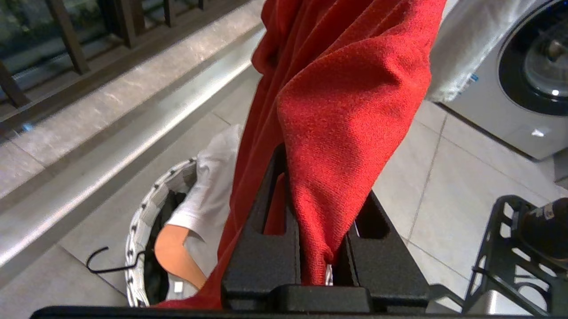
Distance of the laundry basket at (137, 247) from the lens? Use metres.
0.481 m
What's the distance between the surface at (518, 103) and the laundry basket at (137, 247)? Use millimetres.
1545 mm
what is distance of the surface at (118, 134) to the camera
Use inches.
27.2 in
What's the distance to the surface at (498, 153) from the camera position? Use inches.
56.2 in
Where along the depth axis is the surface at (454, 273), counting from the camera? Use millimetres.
1010 mm
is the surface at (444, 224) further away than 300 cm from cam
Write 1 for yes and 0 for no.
0
